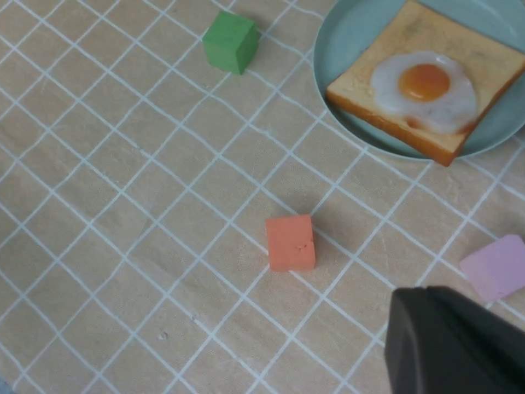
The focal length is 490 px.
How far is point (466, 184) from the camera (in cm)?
40.1
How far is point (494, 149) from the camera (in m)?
0.41
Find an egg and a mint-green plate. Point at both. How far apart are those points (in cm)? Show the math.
Egg: pixel (420, 82), depth ≈ 39.8 cm
Mint-green plate: pixel (498, 18), depth ≈ 43.3 cm
Offset across the image ≈ 10.4 cm
Depth offset = 43.3 − 39.8 = 3.5 cm
Straight-line distance = √(offset across the image² + depth offset²) = √(10.4² + 3.5²) = 11.0 cm
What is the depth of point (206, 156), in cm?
43.8
